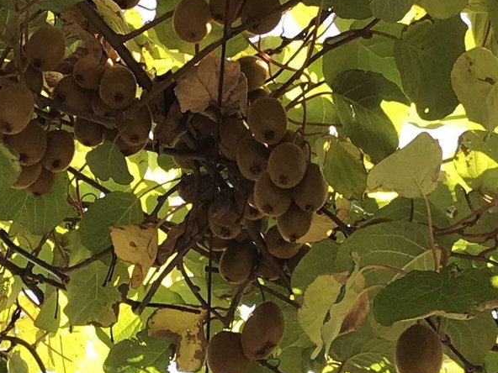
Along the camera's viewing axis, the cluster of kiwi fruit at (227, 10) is 52.2 in out.
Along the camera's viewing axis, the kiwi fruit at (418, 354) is 53.0 in out.
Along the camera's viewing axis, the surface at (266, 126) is 55.0 in out.
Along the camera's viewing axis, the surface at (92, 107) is 56.1 in out.
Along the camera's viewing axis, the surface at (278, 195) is 54.8 in out.
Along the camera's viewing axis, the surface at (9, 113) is 50.9 in out.
